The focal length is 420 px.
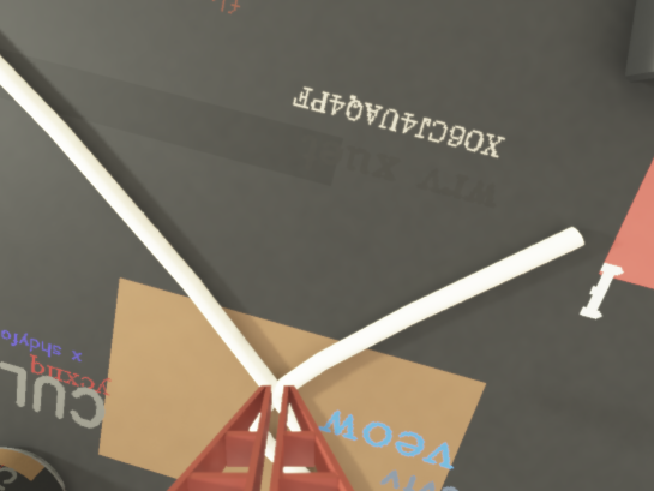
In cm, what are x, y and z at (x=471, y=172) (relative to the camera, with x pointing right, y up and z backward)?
(4.7, 2.4, -14.0)

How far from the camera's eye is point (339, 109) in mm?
138

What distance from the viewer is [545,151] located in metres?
0.136

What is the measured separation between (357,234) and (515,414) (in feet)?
0.303

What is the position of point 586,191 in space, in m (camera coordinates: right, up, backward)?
(0.084, 0.018, -0.138)

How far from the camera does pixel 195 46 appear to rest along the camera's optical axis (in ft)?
0.448

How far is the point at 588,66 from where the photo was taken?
0.128 metres

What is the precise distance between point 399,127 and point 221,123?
2.38 inches

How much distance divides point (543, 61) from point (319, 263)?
0.315ft

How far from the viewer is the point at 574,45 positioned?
0.127m

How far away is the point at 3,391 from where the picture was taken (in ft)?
0.608

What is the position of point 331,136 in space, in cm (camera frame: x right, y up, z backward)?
(0.1, 3.7, -14.1)

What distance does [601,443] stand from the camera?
0.163 metres

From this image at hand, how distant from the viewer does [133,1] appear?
0.441ft

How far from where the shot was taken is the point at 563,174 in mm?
137

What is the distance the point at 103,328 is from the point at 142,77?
100mm
